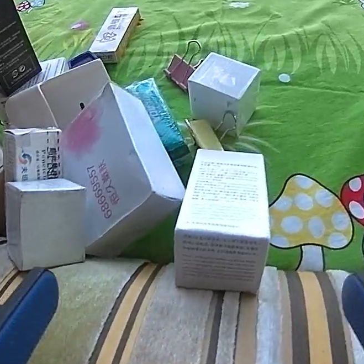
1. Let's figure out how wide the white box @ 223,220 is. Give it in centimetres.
The breadth of the white box @ 223,220 is about 4.1 centimetres.
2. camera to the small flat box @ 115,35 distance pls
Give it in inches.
The small flat box @ 115,35 sits 12.0 inches from the camera.
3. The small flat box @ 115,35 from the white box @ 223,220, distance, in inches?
The real-world distance between the small flat box @ 115,35 and the white box @ 223,220 is approximately 9.3 inches.
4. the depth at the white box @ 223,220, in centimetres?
Along the camera's viewing axis, the white box @ 223,220 is 15.0 centimetres out.
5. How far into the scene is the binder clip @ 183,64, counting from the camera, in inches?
The binder clip @ 183,64 has a depth from the camera of 10.8 inches.
